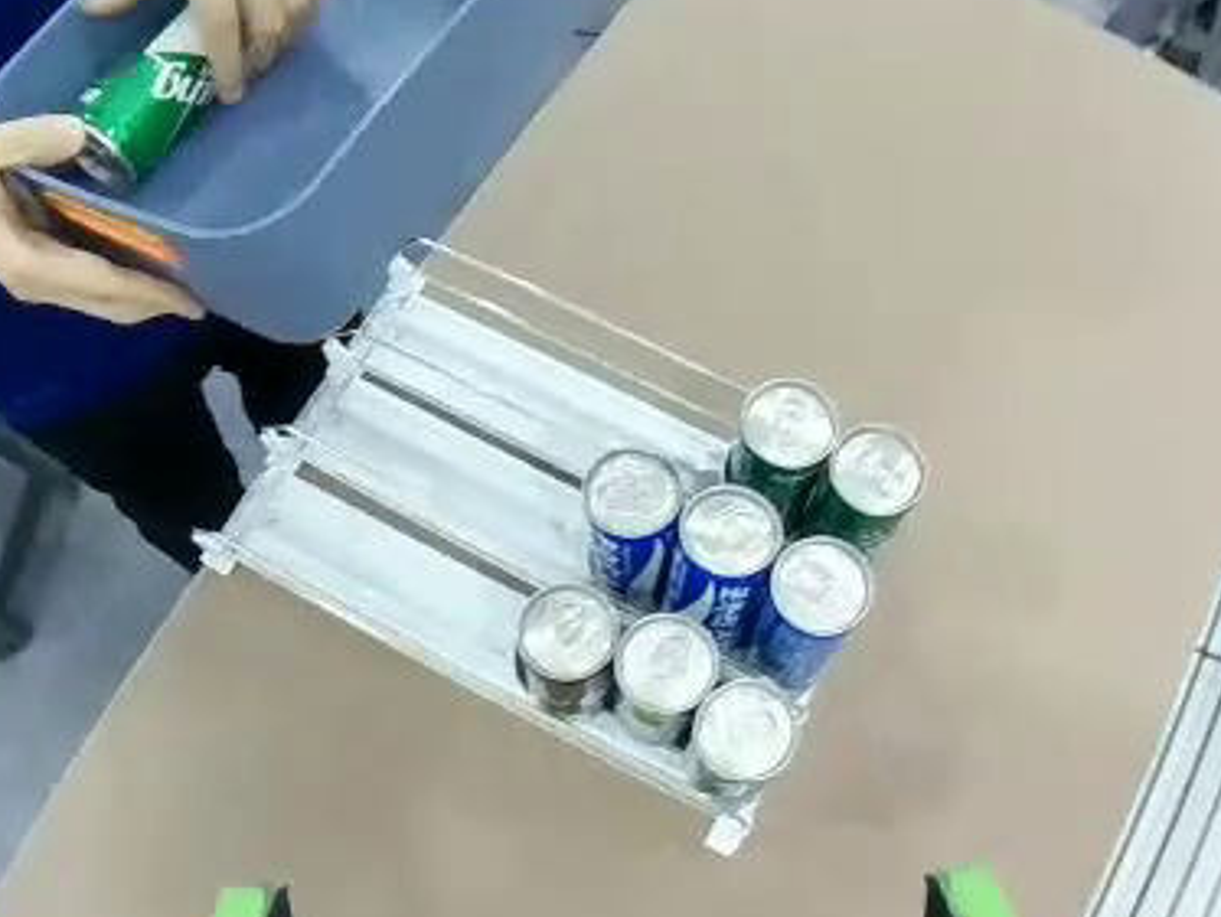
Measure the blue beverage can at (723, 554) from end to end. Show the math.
Physical span ≈ 7.5 cm
Opposite edges: (702, 620), (746, 487)
Apparent span = √((746 − 702)² + (620 − 487)²) = 140 px
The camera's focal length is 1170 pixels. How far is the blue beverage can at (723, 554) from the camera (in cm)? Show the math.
Distance from the camera = focal length × physical span ÷ apparent span = 1170 × 7.5 ÷ 140 = 62.7 cm
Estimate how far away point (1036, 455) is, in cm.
76.1
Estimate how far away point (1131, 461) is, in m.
0.761
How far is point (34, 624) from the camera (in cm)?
165.1
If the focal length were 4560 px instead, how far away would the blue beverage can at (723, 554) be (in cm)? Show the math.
Distance from the camera = focal length × physical span ÷ apparent span = 4560 × 7.5 ÷ 140 = 244.3 cm
